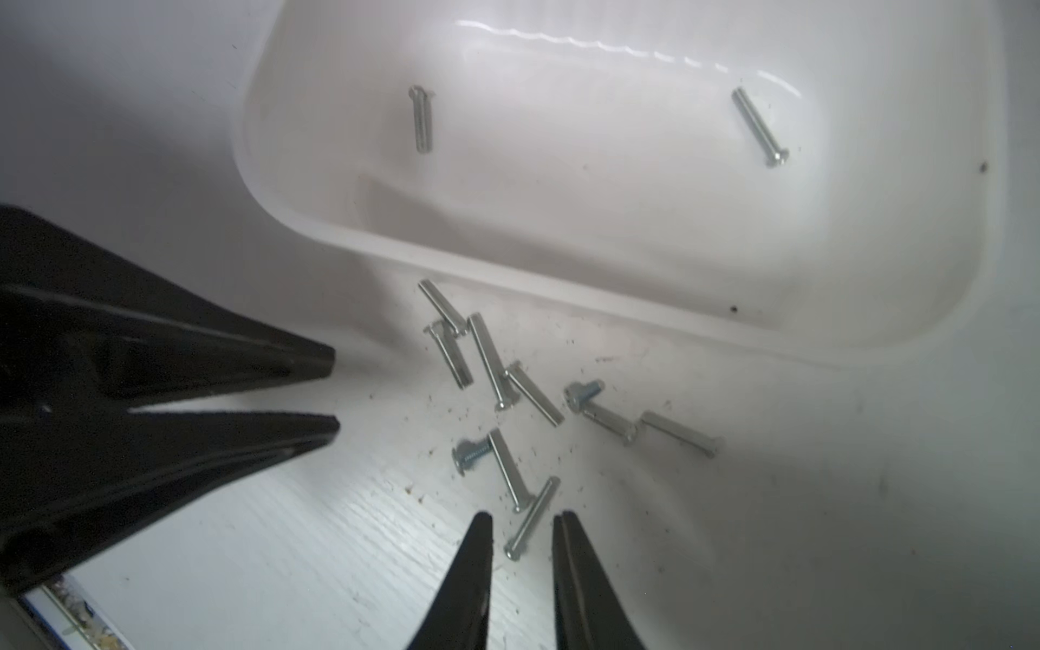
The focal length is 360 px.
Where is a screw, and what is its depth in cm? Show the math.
Position in the image: (467, 450)
Opposite edges: (455, 465), (485, 437)
Span in the image = √((485 - 455)² + (465 - 437)²) = 41 px
True span ≈ 1.8 cm
Depth = focal length × true span / span in the image = 360 × 1.8 / 41 = 15.8 cm
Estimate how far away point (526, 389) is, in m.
0.169
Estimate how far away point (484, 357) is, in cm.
16.9
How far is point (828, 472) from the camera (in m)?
0.160
